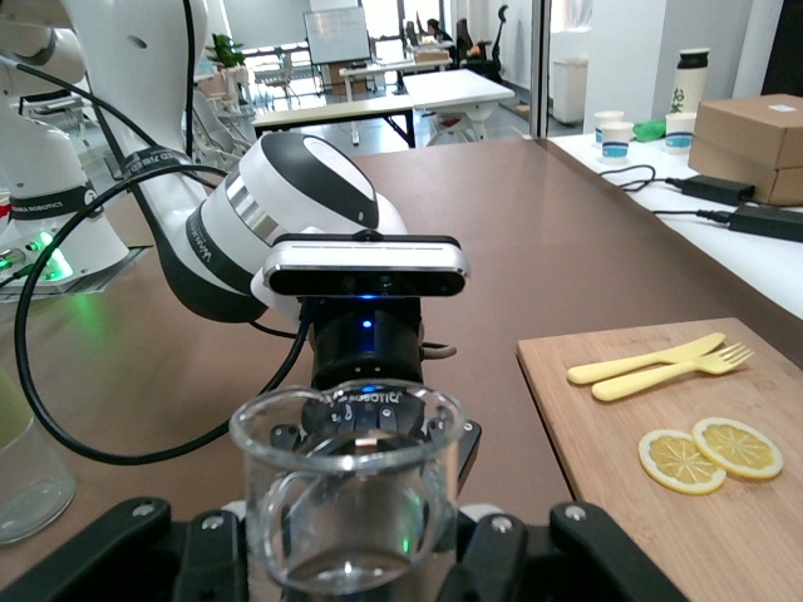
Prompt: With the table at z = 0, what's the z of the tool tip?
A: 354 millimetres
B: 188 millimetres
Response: B

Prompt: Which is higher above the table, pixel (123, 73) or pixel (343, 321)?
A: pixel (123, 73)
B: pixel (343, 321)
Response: A

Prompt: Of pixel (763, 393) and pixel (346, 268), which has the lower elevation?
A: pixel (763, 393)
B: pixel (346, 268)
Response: A

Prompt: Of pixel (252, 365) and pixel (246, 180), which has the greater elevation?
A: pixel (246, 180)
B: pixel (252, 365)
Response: A

